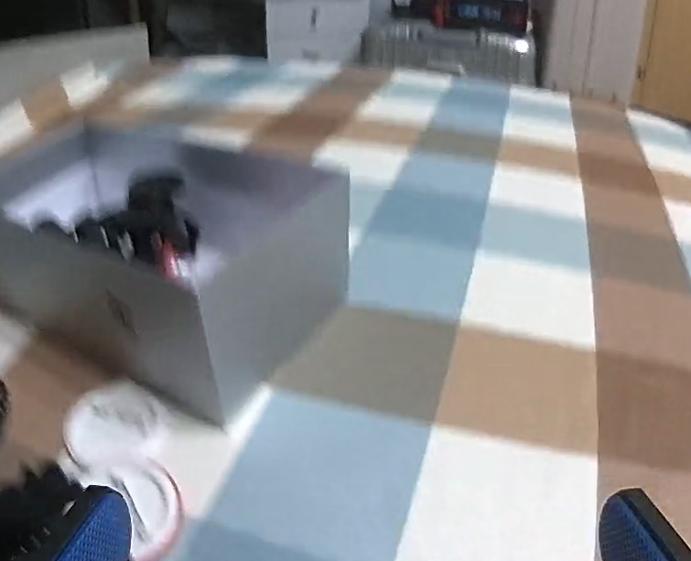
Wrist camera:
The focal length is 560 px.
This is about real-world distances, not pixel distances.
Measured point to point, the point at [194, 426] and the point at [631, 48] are 66 in apart.
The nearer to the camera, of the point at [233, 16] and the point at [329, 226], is the point at [329, 226].
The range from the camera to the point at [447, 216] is 13 in.
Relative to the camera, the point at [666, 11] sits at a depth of 68 in.
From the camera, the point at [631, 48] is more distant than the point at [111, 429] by 48 in.
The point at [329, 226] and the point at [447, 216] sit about 5 in from each other.
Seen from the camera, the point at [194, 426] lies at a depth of 8 in.
